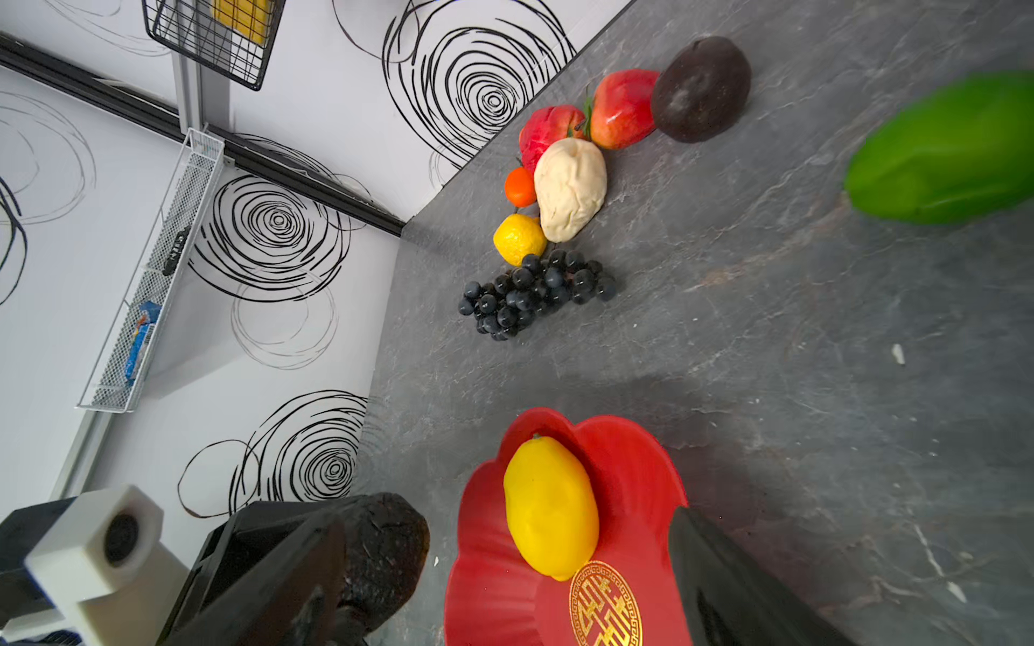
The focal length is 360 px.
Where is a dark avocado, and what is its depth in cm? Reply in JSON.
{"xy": [701, 88], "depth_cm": 23.9}
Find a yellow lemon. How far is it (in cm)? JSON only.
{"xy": [551, 503], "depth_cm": 23.0}
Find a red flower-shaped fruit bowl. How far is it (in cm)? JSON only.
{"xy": [619, 604], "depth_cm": 24.0}
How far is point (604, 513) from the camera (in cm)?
26.3
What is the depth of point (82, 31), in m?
0.56
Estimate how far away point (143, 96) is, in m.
0.65
